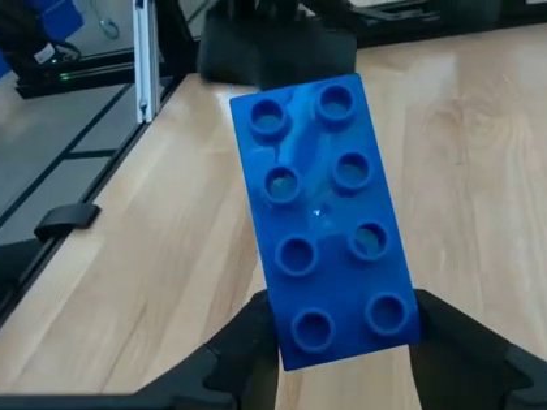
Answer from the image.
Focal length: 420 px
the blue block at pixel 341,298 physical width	1.2 inches
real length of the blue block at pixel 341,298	2.5 inches
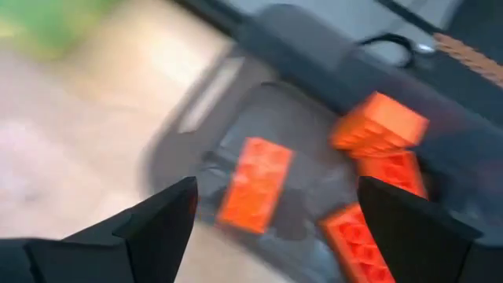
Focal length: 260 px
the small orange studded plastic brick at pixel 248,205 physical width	1.1 inches
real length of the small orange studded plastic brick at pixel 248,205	2.0 inches
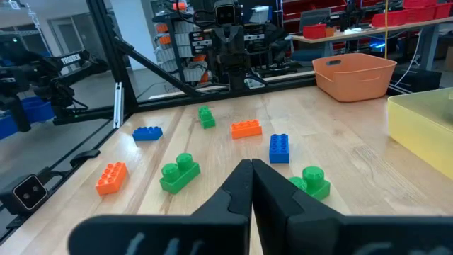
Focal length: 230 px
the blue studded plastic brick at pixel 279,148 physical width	1.2 inches
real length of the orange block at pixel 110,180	2.4 inches
